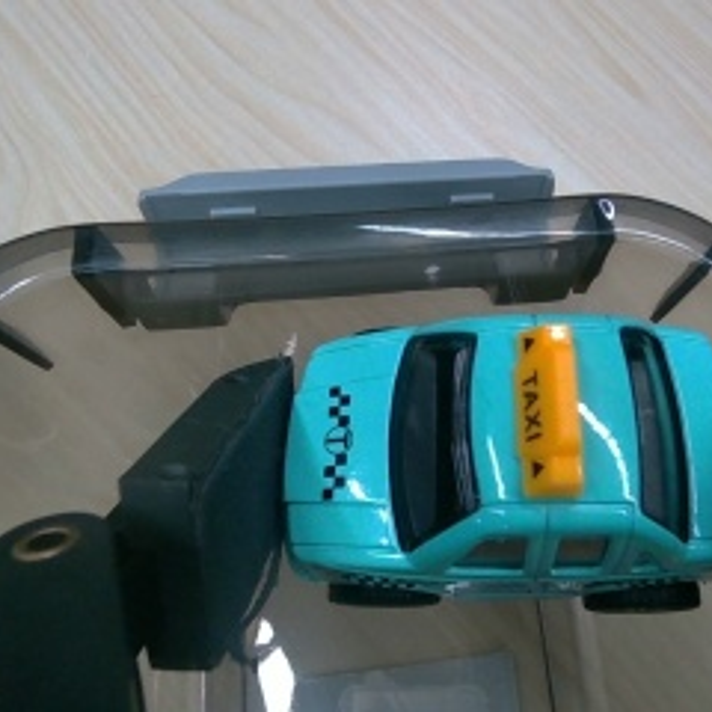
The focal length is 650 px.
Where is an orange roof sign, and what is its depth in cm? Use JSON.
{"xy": [556, 413], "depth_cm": 7.3}
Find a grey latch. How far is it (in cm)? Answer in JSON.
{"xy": [345, 191], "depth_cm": 13.7}
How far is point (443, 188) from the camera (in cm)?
14.2
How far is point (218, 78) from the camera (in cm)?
27.7
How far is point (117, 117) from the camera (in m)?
0.268
